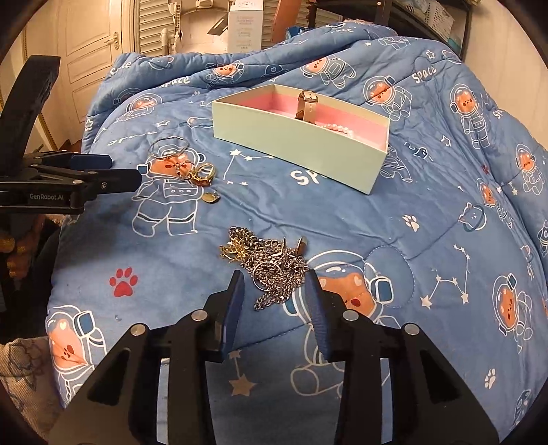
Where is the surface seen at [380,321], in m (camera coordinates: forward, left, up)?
(0.114, -0.070, -0.066)

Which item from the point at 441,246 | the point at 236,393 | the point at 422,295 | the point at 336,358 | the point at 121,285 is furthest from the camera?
the point at 441,246

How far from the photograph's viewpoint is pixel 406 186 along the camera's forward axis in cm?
21.5

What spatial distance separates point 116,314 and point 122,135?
0.862 ft

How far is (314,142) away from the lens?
0.615 feet

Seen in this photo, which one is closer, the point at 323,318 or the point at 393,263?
the point at 323,318

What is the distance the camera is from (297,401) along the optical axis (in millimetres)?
79

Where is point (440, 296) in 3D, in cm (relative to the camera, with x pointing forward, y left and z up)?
(12.5, -13.9, -6.3)

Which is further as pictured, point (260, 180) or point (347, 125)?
point (347, 125)

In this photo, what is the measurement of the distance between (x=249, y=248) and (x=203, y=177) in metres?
0.09

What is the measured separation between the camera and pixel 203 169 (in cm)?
19.4

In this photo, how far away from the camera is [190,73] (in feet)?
1.18

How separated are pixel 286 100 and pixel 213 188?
23.0 centimetres

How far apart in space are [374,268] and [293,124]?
0.15 m

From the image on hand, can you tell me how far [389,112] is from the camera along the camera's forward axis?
0.32 metres

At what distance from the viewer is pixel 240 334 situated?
0.10 m

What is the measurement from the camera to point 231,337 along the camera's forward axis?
0.228 ft
